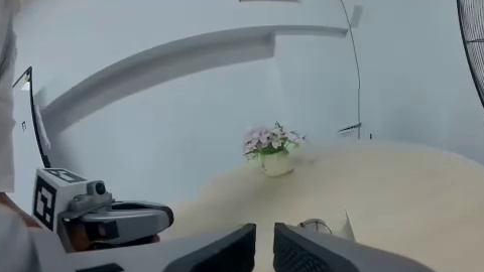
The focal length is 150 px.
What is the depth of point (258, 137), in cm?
45.4
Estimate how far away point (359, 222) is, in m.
0.22
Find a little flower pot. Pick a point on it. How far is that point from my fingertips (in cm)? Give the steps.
Where the fingertips would meet: at (256, 222), depth ~ 10.7 cm
Little flower pot: at (277, 164), depth ~ 49.6 cm
Ahead = object depth - fingertip depth = 49.6 - 10.7 = 38.9 cm
Right of the fingertips ~ 4.6 cm
Down from the fingertips ~ -0.8 cm
Straight-line distance = sqrt(ahead**2 + right**2 + down**2) = sqrt(38.9**2 + 4.6**2 + (-0.8)**2) = 39.2 cm
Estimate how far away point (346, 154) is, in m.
0.52
